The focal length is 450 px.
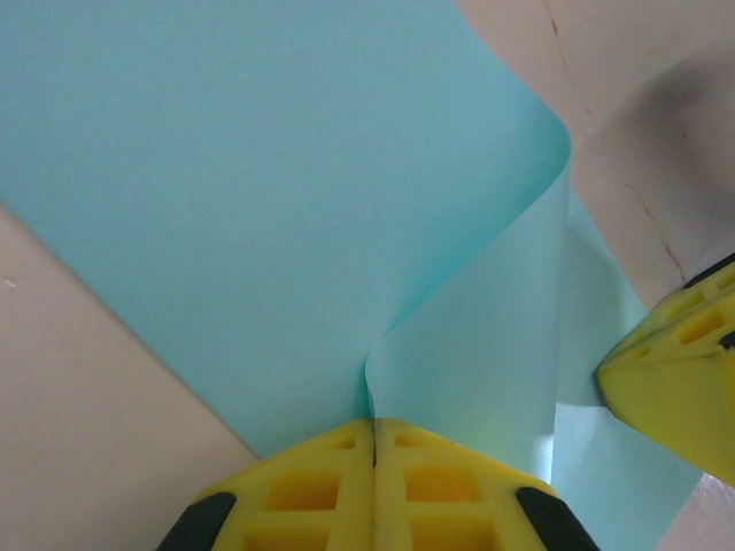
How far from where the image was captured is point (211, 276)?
0.279ft

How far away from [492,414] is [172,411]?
7.1 centimetres

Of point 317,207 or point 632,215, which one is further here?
point 632,215

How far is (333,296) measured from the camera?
9.4 centimetres

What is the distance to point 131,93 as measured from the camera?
0.080 meters

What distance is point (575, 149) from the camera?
0.396ft

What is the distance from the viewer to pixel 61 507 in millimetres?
75

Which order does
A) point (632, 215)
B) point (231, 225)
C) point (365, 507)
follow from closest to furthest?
point (365, 507)
point (231, 225)
point (632, 215)

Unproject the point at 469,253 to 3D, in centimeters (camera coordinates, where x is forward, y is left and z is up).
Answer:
(10.7, -2.4, 0.5)

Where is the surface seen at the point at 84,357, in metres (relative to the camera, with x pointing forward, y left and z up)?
(0.077, 0.049, -0.014)

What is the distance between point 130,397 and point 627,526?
0.440 feet

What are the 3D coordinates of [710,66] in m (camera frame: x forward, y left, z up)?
(0.143, -0.110, 0.067)

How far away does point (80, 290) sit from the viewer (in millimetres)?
77

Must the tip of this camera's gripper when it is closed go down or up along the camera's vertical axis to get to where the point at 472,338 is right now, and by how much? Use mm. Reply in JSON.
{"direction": "up", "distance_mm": 20}

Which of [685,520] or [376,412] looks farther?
[685,520]

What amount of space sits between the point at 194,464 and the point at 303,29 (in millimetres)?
88

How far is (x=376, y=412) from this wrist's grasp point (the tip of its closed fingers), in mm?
6

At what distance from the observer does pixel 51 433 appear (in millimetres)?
75

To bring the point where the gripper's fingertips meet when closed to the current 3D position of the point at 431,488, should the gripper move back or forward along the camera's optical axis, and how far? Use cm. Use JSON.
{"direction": "back", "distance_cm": 2.2}

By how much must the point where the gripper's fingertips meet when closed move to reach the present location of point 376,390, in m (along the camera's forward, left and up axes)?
(0.003, 0.000, 0.010)

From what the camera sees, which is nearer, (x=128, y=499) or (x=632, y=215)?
(x=128, y=499)

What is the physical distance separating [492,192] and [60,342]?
94 millimetres

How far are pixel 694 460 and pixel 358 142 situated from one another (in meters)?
0.103

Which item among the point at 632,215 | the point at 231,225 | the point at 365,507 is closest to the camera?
the point at 365,507

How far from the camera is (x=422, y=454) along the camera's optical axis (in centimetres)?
7.5

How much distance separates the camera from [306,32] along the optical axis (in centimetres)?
9.2

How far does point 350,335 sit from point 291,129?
44 mm
